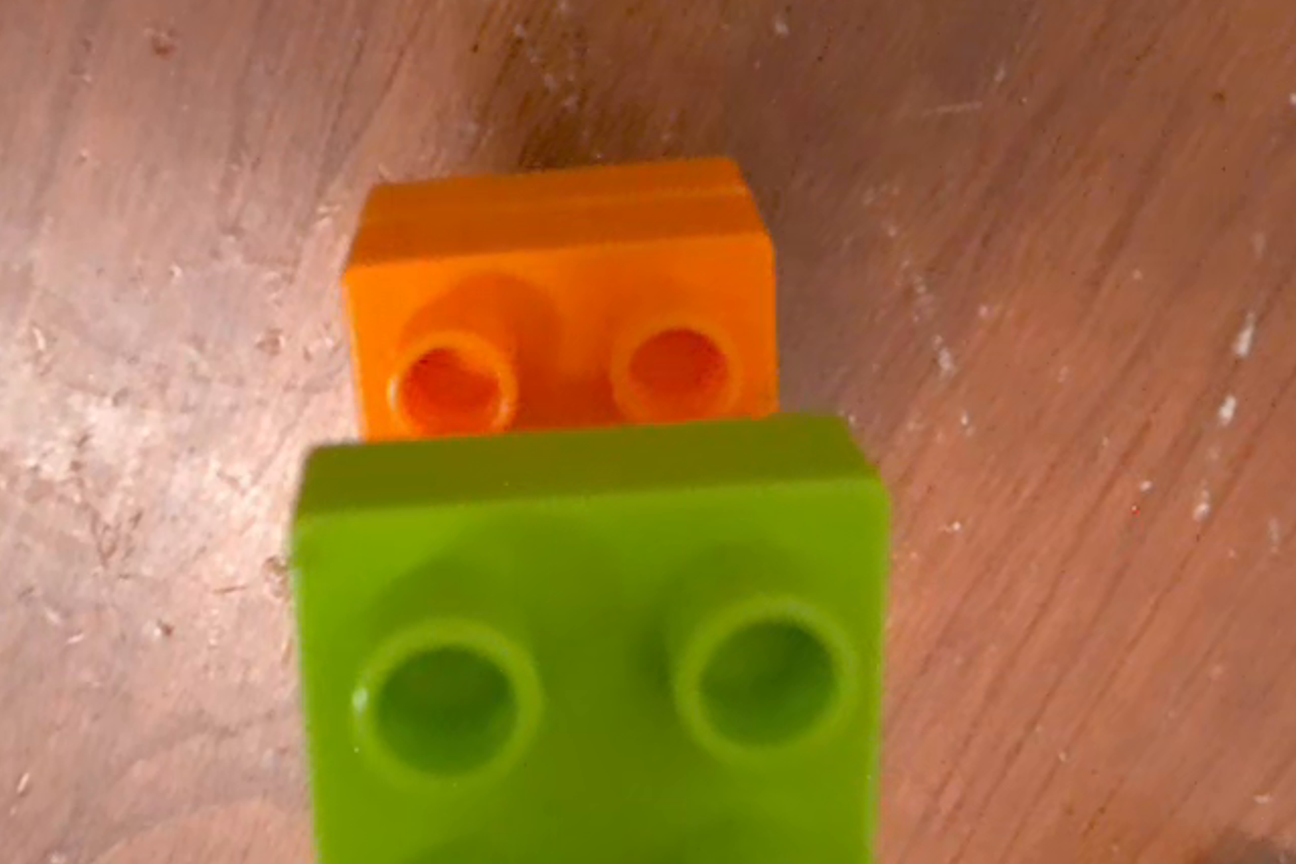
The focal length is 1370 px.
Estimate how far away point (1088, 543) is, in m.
0.156
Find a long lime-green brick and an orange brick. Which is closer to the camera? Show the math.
Long lime-green brick: pixel (598, 804), depth ≈ 7.7 cm
Orange brick: pixel (565, 300), depth ≈ 10.4 cm
Depths: 7.7 < 10.4
Closer: long lime-green brick
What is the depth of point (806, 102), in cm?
13.6
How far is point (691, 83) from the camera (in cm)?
13.5
